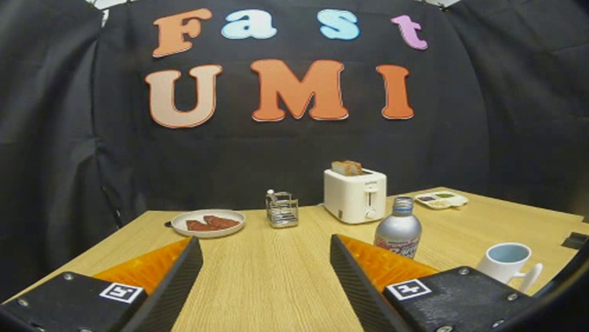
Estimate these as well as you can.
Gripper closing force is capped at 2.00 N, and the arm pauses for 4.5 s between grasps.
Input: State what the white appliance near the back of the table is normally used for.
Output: Toasting bread.
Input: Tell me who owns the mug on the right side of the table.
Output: I can't tell who owns the mug from a photo.
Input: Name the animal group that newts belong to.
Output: Newts are amphibians.
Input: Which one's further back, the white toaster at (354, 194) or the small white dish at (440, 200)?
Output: The small white dish is the farther one.
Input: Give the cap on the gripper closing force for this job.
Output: The gripper closing force is capped at 2.00 N.
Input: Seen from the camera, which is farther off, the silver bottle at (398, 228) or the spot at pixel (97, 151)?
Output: The spot at pixel (97, 151).
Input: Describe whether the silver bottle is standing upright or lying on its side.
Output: The silver bottle is standing upright.
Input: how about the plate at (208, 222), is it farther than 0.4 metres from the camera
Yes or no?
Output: Yes
